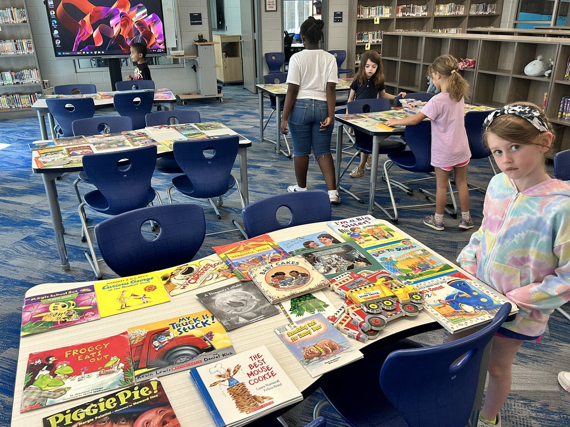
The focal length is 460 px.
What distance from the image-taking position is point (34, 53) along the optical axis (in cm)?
820

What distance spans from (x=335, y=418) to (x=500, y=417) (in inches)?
28.2

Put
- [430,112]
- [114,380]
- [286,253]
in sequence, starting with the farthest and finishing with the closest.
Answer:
1. [430,112]
2. [286,253]
3. [114,380]

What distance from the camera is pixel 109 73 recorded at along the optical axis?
27.2 feet

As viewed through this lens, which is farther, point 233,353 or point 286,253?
point 286,253

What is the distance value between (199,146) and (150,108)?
2242 millimetres

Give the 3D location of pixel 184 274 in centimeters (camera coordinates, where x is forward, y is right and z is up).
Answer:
(175, -38, -23)

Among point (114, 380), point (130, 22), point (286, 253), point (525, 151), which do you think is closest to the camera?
point (114, 380)

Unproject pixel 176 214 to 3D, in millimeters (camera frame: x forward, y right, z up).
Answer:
(2144, -499, -5)

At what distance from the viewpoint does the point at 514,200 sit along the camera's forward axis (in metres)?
1.55

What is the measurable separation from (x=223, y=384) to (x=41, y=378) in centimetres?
50

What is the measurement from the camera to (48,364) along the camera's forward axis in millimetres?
1313

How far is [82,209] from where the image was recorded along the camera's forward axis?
131 inches

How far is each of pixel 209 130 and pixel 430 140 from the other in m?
1.84

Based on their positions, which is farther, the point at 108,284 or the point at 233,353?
the point at 108,284

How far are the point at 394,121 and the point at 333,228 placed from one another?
213 centimetres

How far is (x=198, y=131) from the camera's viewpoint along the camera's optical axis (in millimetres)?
3808

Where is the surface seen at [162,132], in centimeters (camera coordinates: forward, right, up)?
(380, -101, 66)

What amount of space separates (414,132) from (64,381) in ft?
10.6

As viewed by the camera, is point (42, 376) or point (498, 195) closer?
point (42, 376)

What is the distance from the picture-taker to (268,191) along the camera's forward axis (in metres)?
4.86

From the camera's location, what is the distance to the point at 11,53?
316 inches

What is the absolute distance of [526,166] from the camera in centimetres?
148
